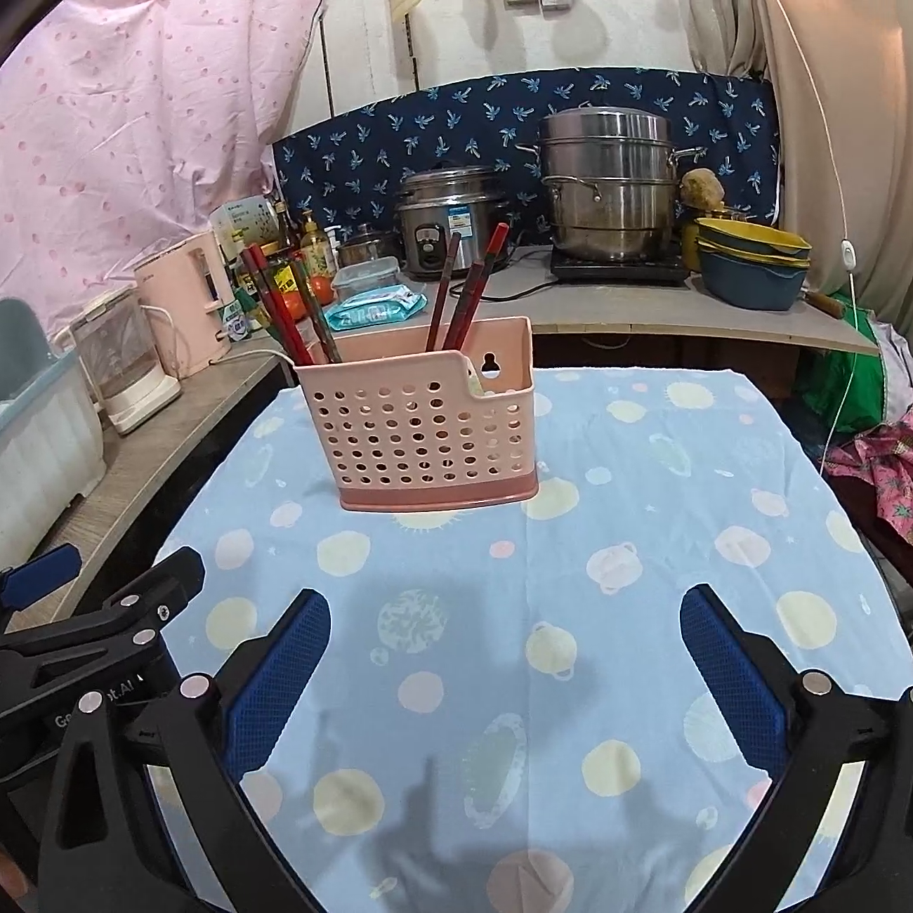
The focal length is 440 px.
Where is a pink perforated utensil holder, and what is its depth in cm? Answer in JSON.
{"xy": [407, 439], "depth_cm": 33.6}
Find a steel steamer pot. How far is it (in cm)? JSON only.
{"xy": [610, 179], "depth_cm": 65.2}
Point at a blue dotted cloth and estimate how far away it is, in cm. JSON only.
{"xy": [505, 733], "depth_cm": 22.4}
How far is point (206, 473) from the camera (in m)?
0.494
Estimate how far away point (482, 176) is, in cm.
79.6
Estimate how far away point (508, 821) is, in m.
0.181
